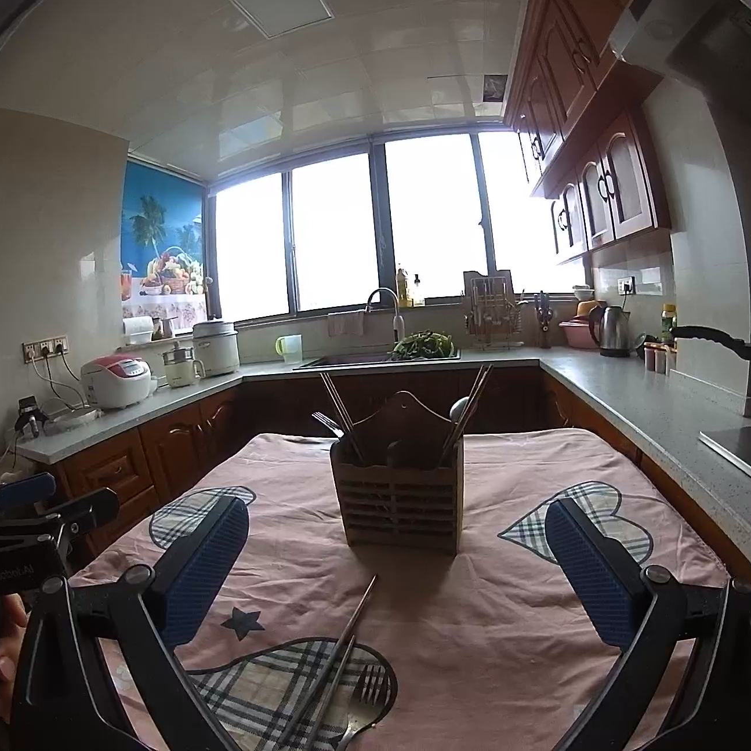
Question: Before the grasp: does the slatted wooden utensil holder fit within a 30 centimeters grip aperture? Return a boolean.
Answer: True

Question: Seen from the camera, which is farther off, the slatted wooden utensil holder or the metal fork at column 372, row 692?
Answer: The slatted wooden utensil holder, it's more distant.

